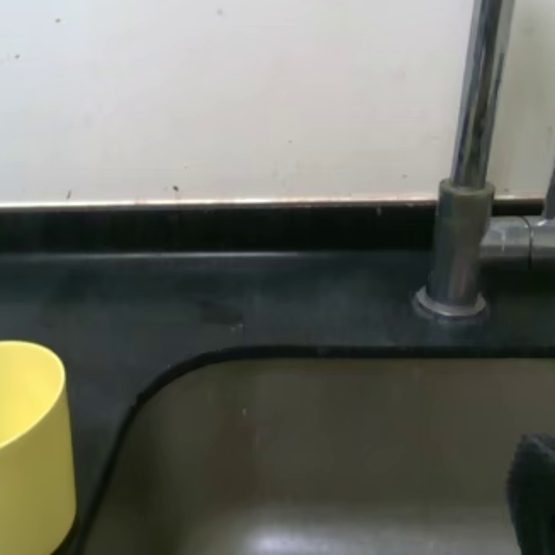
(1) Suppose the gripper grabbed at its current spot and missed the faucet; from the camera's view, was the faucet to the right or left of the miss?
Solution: Right
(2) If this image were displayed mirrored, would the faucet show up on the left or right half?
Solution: Left
